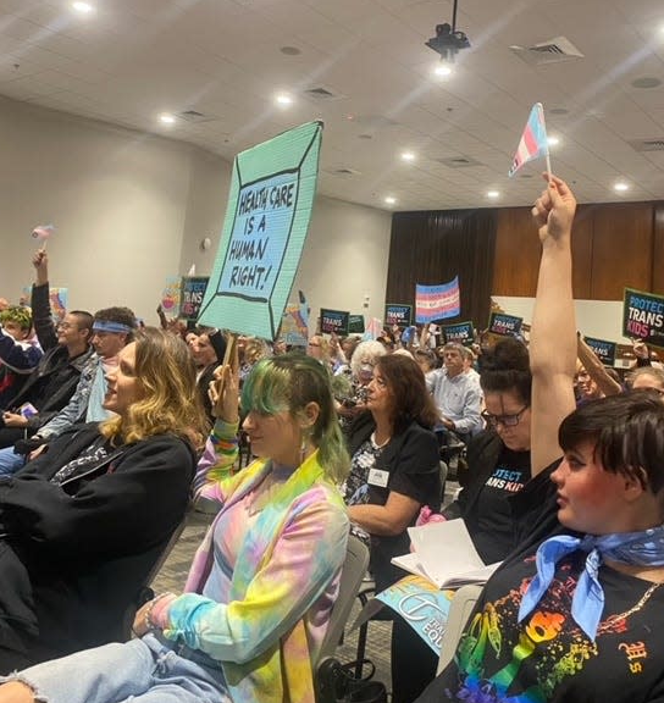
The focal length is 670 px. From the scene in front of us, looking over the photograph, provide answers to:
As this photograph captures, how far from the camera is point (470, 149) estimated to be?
10.3 metres

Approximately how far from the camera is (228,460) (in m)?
2.07

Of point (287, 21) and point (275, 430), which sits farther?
point (287, 21)

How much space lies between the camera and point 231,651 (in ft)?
4.65

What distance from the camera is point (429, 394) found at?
289 centimetres

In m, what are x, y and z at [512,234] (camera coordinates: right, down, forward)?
(3.97, -2.57, 14.73)

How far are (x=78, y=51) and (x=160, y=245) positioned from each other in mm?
3946

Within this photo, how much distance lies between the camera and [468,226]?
15390 mm

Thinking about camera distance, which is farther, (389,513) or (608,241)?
(608,241)

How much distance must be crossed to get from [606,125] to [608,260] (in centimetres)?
537

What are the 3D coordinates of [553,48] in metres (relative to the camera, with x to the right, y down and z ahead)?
(2.18, -2.98, 6.54)

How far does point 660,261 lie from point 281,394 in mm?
13113

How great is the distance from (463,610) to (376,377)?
1393 millimetres

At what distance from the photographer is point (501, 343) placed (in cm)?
235

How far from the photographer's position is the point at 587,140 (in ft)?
30.7

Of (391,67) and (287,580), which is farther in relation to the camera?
(391,67)

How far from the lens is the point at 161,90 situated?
883cm

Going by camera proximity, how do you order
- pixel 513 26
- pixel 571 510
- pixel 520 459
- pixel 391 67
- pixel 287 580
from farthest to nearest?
pixel 391 67, pixel 513 26, pixel 520 459, pixel 287 580, pixel 571 510

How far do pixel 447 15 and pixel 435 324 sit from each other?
5.52 meters

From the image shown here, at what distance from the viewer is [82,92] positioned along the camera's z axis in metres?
9.04

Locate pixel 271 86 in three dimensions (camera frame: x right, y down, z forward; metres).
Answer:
(-0.76, -3.35, 8.39)

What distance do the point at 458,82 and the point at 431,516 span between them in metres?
6.50

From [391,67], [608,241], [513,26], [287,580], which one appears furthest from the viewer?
[608,241]
